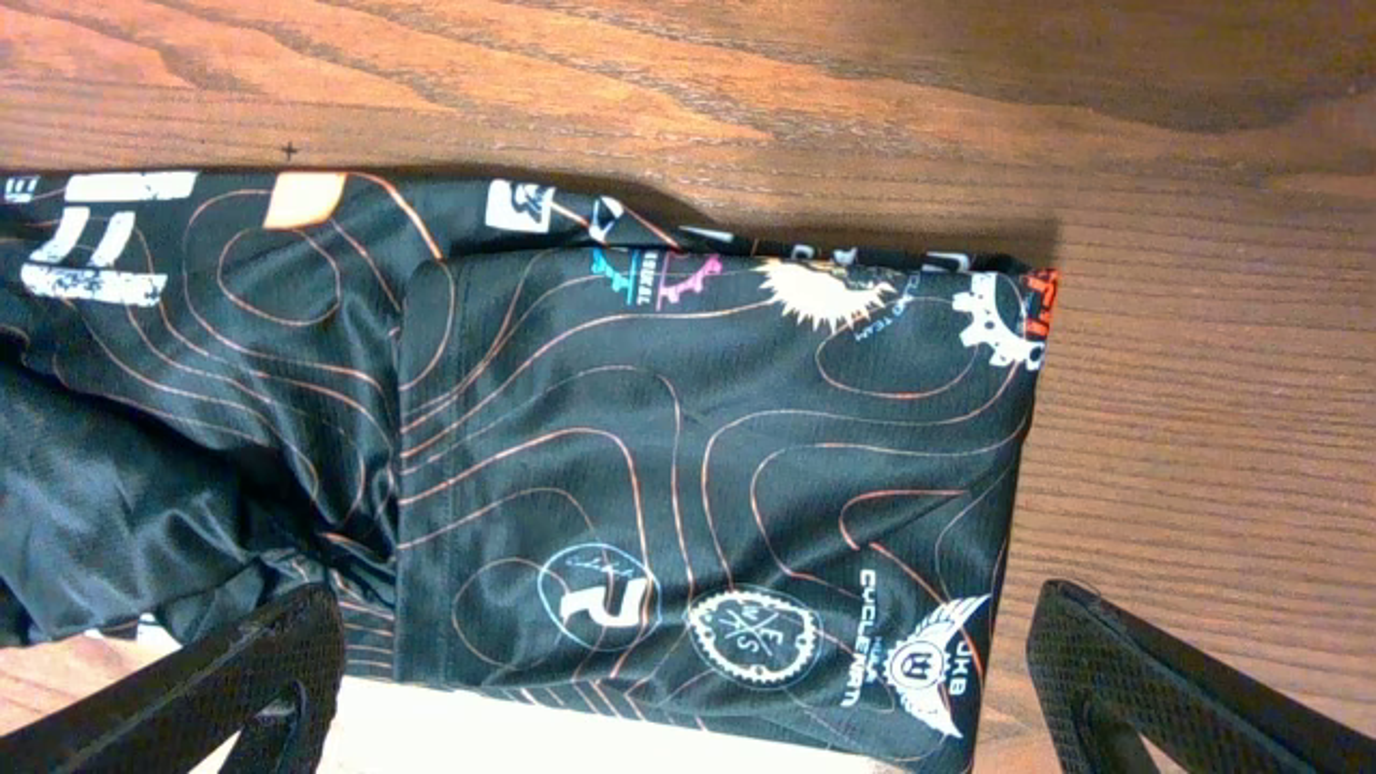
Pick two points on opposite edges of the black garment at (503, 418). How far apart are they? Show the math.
Real size ≈ 17.1 cm
Opposite edges: (467, 687), (536, 186)
Apparent size = sqrt((536 - 467)^2 + (687 - 186)^2) = 506 px
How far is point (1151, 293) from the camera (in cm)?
20.2
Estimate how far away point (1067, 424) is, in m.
0.212
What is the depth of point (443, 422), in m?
0.224
